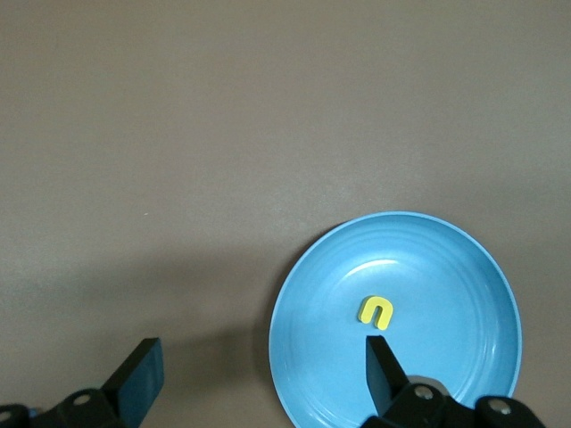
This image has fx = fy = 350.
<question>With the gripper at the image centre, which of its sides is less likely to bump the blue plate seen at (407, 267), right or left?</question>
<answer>left</answer>
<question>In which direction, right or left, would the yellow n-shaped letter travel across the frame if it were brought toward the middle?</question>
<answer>left</answer>
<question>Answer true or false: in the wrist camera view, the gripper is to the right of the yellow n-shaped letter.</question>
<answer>false</answer>
